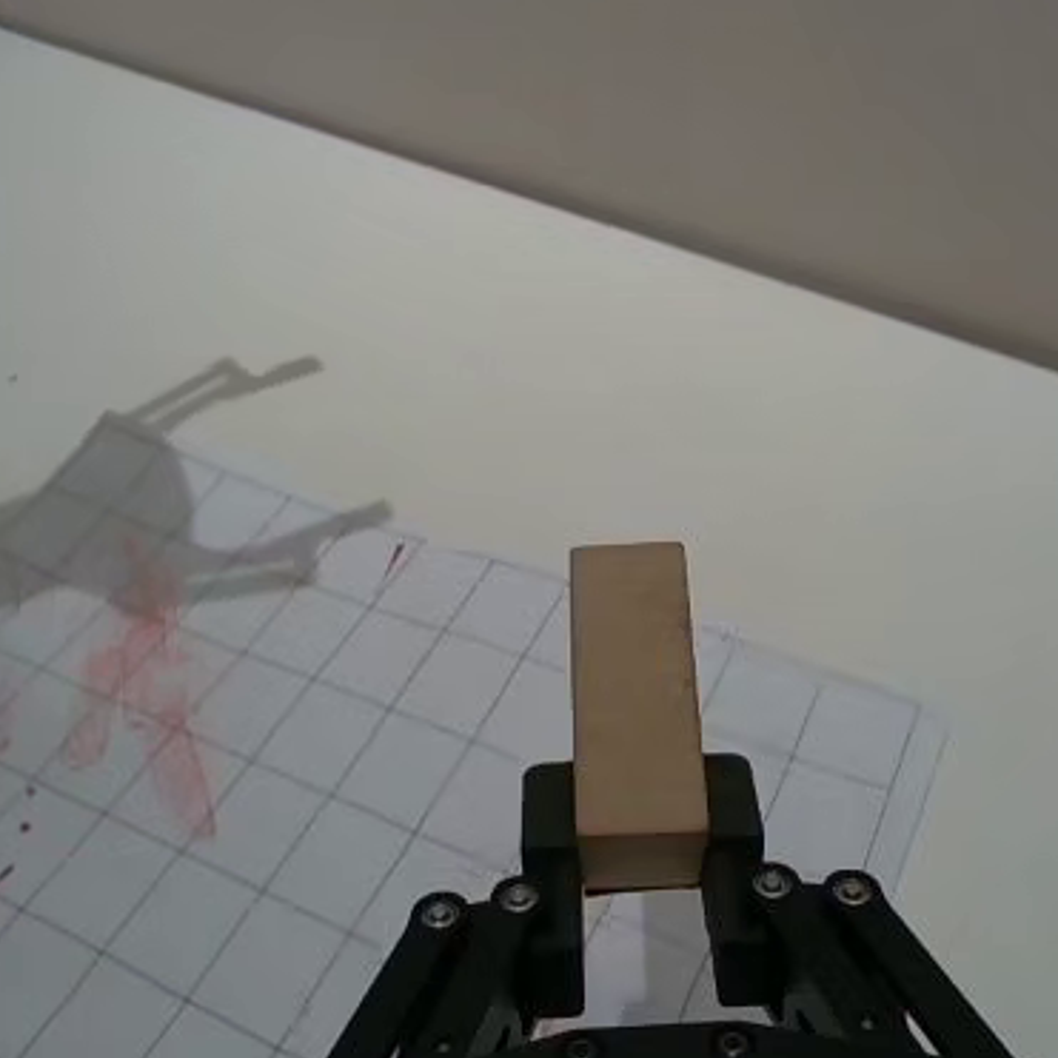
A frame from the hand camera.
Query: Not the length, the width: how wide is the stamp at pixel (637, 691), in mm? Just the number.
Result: 18
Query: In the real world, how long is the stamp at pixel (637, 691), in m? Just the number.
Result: 0.050
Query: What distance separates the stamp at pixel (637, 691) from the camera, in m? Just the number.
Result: 0.162
